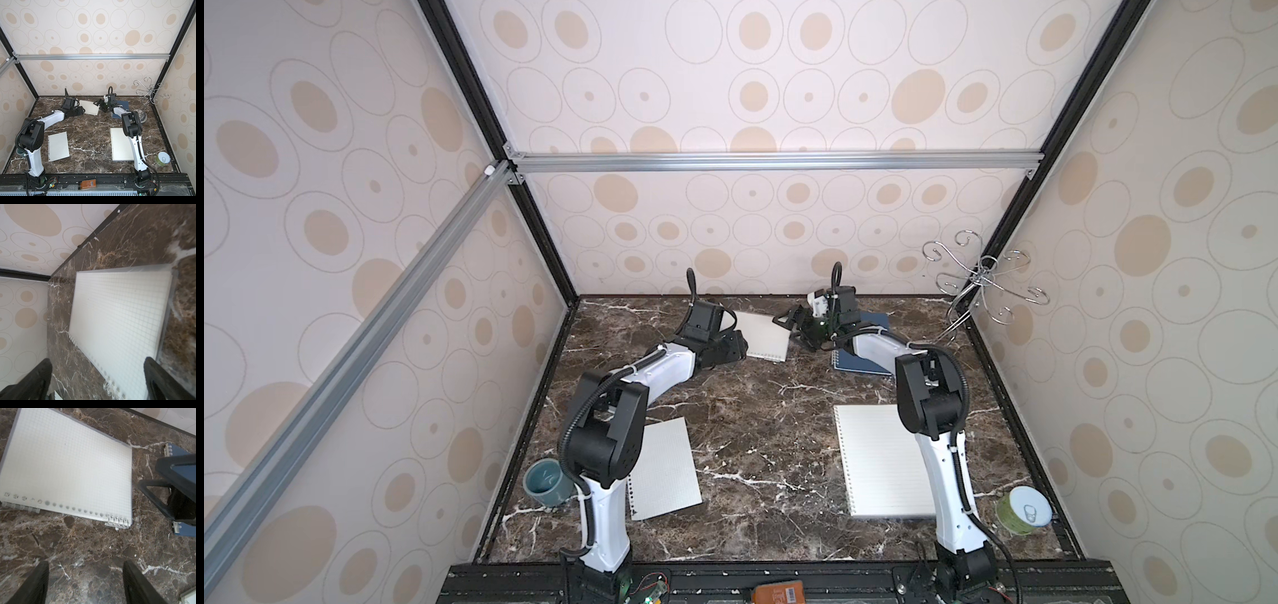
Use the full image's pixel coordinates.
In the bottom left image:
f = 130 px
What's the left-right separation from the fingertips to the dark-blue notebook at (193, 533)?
Right by 0.251 m.
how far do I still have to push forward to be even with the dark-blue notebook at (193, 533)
0.163 m.
